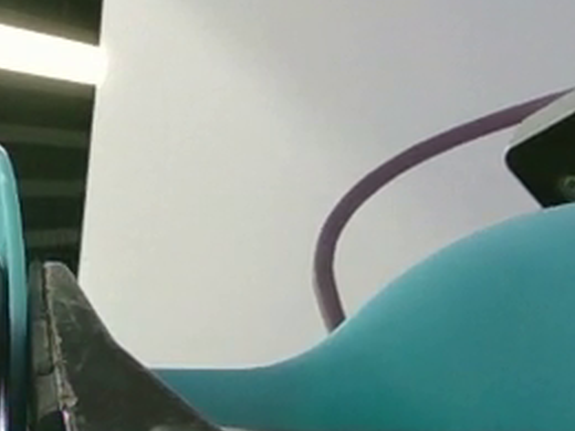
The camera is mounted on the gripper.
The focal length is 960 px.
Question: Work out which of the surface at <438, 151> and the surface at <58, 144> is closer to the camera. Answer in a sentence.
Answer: That would be the surface at <438, 151>.

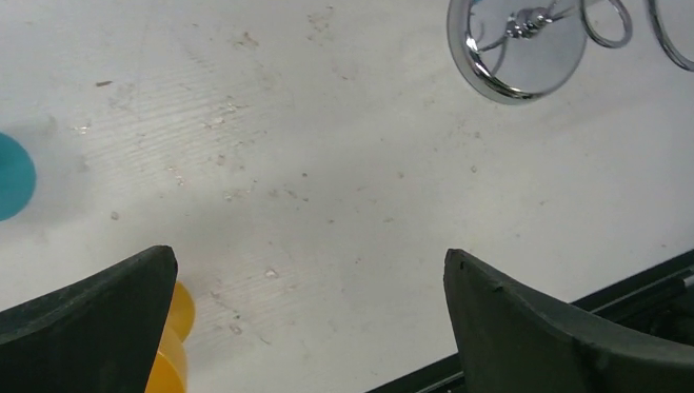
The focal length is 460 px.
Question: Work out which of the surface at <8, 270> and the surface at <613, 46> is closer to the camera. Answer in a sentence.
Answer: That would be the surface at <8, 270>.

